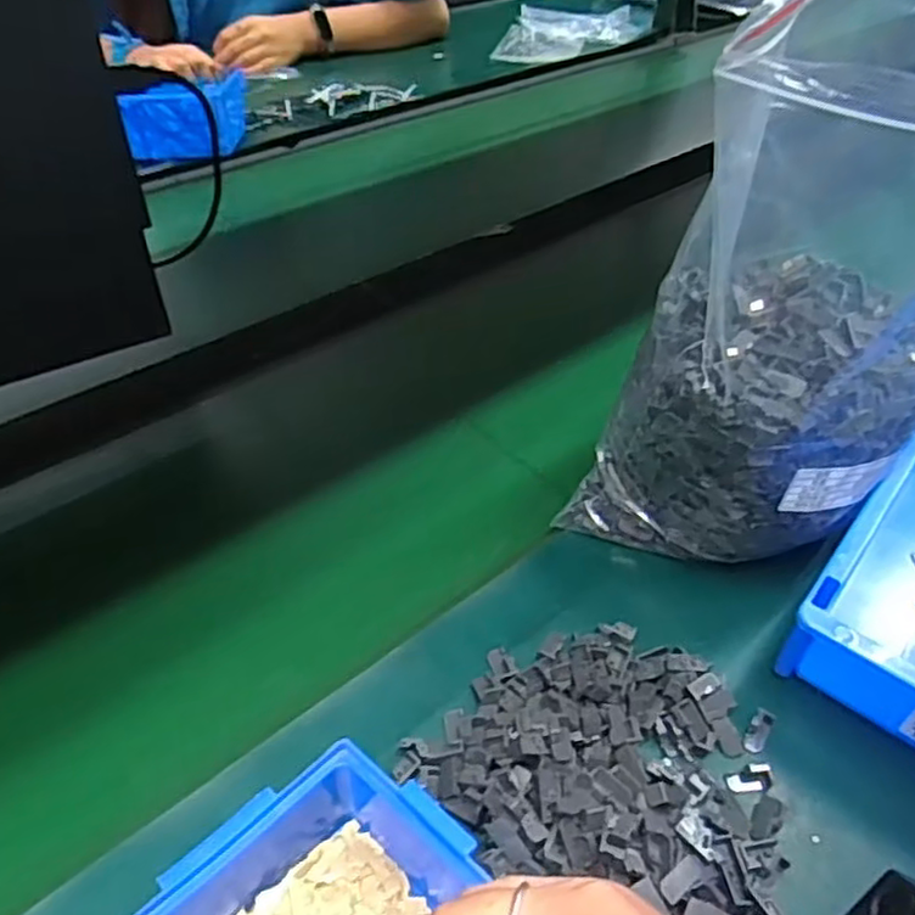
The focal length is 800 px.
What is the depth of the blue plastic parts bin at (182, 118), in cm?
91.8
